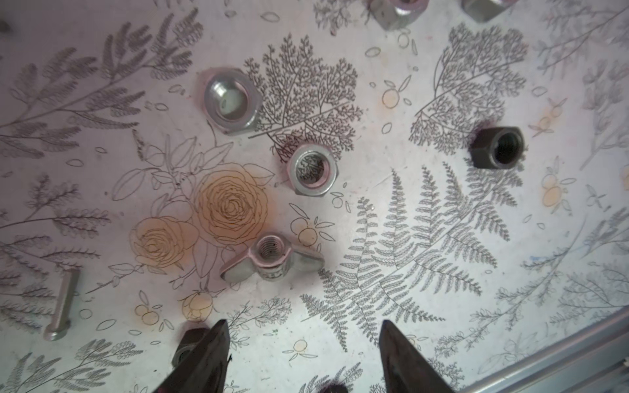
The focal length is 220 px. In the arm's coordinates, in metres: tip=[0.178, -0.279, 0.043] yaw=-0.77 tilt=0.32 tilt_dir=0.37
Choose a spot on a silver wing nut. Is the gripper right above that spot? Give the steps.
Silver wing nut: at (270, 258)
Where the gripper would land: (299, 285)
Error right in the picture ≈ -0.016 m
Error up in the picture ≈ 0.021 m
Picture right, in the arm's axes = (cos(yaw), sin(yaw)) = (cos(-0.77), sin(-0.77)) = (0.718, -0.696)
Picture up, in the arm's axes = (-sin(yaw), cos(yaw)) = (0.696, 0.718)
Move = error right × picture right + error up × picture up = -0.016 × (0.718, -0.696) + 0.021 × (0.696, 0.718) = (0.003, 0.026) m
New position = tip + move = (0.178, -0.279) + (0.003, 0.026) = (0.181, -0.253) m
Distance to move = √(0.003² + 0.026²) = 0.026 m
Lined up (within 0.02 m)? 0.026 ≥ 0.02, so no
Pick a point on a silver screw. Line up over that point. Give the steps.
Silver screw: at (62, 305)
Where the gripper would land: (299, 285)
Error right in the picture ≈ -0.121 m
Error up in the picture ≈ 0.000 m
Picture right, in the arm's axes = (cos(yaw), sin(yaw)) = (cos(-0.77), sin(-0.77)) = (0.718, -0.696)
Picture up, in the arm's axes = (-sin(yaw), cos(yaw)) = (0.696, 0.718)
Move = error right × picture right + error up × picture up = -0.121 × (0.718, -0.696) + 0.000 × (0.696, 0.718) = (-0.087, 0.084) m
New position = tip + move = (0.178, -0.279) + (-0.087, 0.084) = (0.091, -0.195) m
Distance to move = √((-0.087)² + 0.084²) = 0.121 m
Lined up to begin with (within 0.02 m)? 0.121 ≥ 0.02, so no
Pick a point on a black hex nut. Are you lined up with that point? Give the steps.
Black hex nut: at (498, 145)
Where the gripper would land: (299, 285)
Error right in the picture ≈ 0.108 m
Error up in the picture ≈ 0.074 m
Picture right, in the arm's axes = (cos(yaw), sin(yaw)) = (cos(-0.77), sin(-0.77)) = (0.718, -0.696)
Picture up, in the arm's axes = (-sin(yaw), cos(yaw)) = (0.696, 0.718)
Move = error right × picture right + error up × picture up = 0.108 × (0.718, -0.696) + 0.074 × (0.696, 0.718) = (0.129, -0.022) m
New position = tip + move = (0.178, -0.279) + (0.129, -0.022) = (0.307, -0.301) m
Distance to move = √(0.129² + (-0.022)²) = 0.131 m
Lined up (within 0.02 m)? 0.131 ≥ 0.02, so no
